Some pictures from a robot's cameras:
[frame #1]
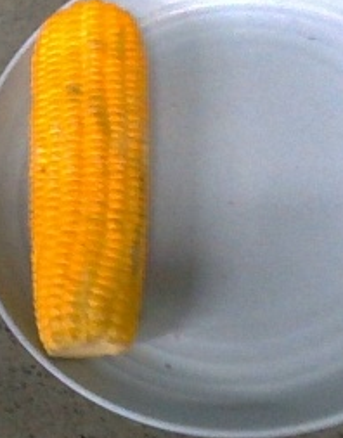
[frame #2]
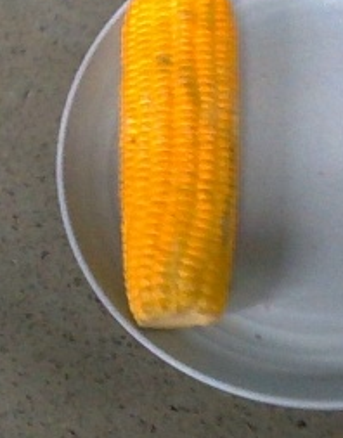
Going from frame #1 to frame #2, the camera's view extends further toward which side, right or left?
left
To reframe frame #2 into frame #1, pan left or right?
right
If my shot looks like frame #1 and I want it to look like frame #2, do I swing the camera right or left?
left
